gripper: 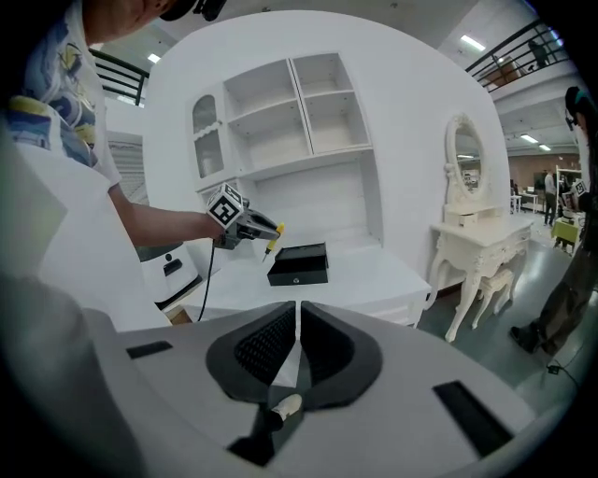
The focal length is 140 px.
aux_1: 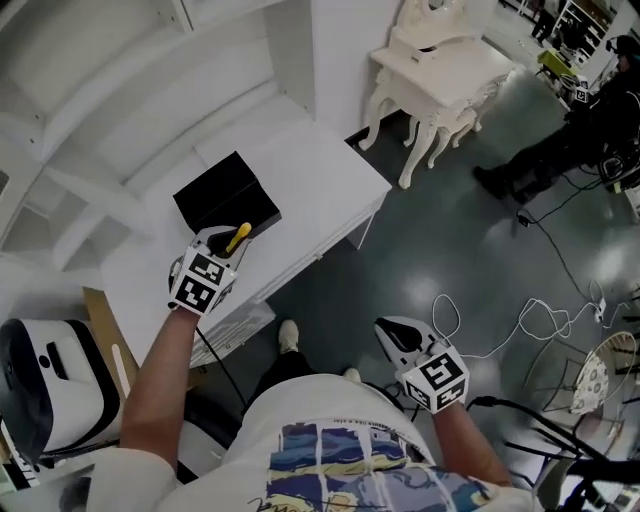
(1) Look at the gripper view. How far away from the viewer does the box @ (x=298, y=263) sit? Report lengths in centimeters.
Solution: 63.1 centimeters
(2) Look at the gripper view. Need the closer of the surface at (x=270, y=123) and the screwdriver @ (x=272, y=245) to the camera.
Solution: the screwdriver @ (x=272, y=245)
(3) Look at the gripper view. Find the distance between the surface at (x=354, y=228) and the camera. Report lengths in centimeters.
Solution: 90.2 centimeters
